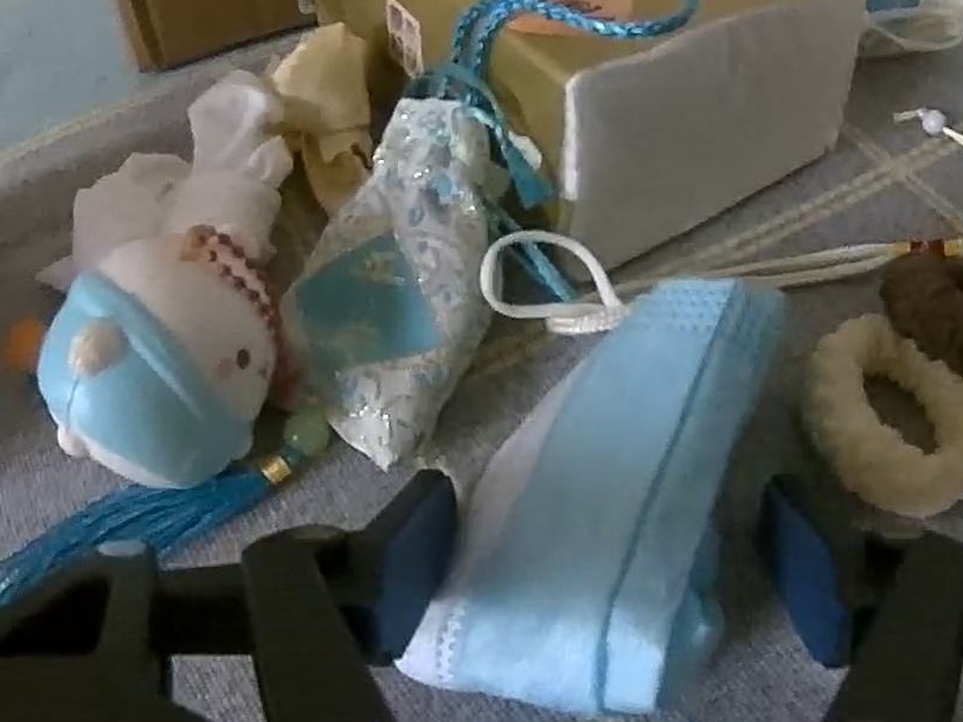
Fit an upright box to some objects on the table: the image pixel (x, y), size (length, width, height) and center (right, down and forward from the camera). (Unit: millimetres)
1. plush doll: [159, 362]; [48, 32, 45]; [-59, 7, 165] mm

